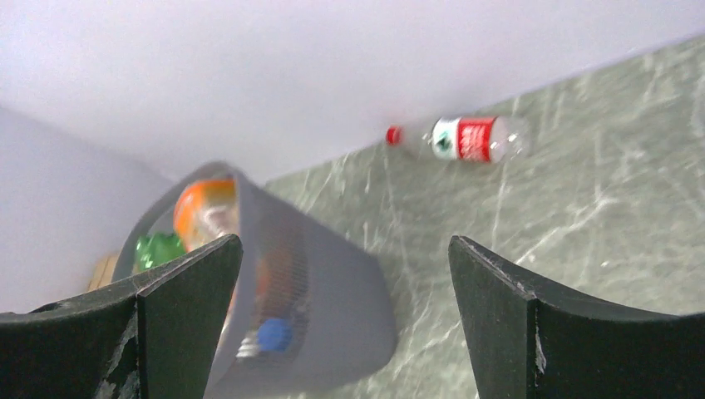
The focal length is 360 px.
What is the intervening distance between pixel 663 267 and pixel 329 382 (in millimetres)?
402

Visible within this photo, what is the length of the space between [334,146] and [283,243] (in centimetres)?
39.1

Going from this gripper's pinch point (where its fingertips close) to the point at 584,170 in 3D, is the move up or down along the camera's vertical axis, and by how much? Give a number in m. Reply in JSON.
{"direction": "up", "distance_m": 0.053}

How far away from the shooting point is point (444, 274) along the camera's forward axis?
51.5 cm

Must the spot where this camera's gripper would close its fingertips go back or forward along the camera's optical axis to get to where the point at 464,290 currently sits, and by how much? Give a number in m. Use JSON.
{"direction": "back", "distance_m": 0.020}

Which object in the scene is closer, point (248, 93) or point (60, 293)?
point (248, 93)

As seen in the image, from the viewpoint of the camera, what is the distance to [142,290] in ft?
0.284

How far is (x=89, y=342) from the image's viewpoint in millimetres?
67

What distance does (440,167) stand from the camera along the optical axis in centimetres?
58.9

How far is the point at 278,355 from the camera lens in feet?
1.159

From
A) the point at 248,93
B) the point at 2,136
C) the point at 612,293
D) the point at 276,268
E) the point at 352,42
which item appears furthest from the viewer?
the point at 2,136

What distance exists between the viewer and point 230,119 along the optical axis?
68.2 centimetres

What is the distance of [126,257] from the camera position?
18.32 inches

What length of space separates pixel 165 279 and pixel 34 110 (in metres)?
0.870

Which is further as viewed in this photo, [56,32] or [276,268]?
[56,32]

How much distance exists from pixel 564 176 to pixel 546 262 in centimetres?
11.6

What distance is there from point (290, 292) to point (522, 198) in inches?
13.12

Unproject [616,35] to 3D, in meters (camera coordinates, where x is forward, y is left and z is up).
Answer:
(0.454, -0.328, 0.207)

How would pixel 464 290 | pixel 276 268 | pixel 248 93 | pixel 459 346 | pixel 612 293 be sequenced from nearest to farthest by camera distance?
pixel 464 290 < pixel 276 268 < pixel 612 293 < pixel 459 346 < pixel 248 93

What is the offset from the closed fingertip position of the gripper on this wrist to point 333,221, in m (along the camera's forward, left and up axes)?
(0.534, 0.042, -0.026)

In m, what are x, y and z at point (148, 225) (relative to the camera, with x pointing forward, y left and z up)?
(0.470, 0.276, -0.036)

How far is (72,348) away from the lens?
6.3 cm

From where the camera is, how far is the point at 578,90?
50.2 centimetres

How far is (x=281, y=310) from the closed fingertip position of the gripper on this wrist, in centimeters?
22.5

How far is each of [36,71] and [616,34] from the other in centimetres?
88.4

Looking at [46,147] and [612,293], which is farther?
[46,147]

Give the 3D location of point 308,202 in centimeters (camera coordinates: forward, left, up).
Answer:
(74.8, 10.5, -0.9)
